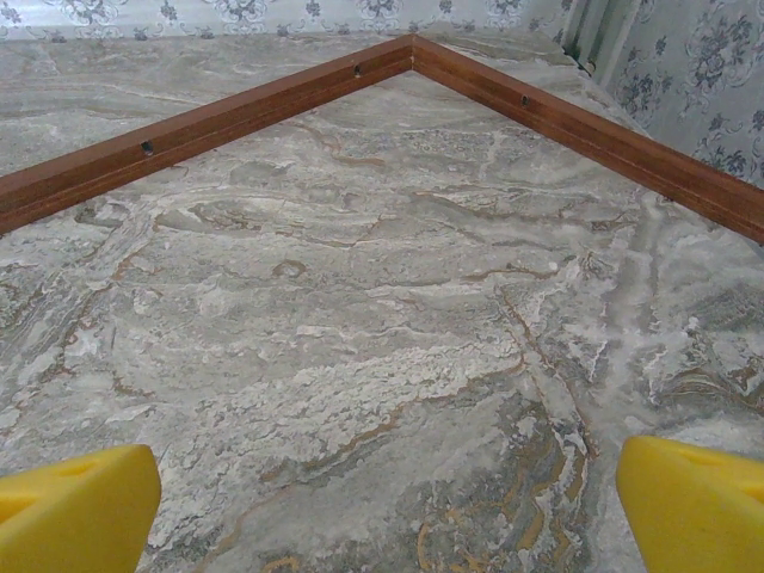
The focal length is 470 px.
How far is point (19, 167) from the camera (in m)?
0.255
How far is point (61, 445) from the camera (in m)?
0.157
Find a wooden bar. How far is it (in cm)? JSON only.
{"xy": [725, 199], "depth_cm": 24.5}
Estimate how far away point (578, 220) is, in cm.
24.4
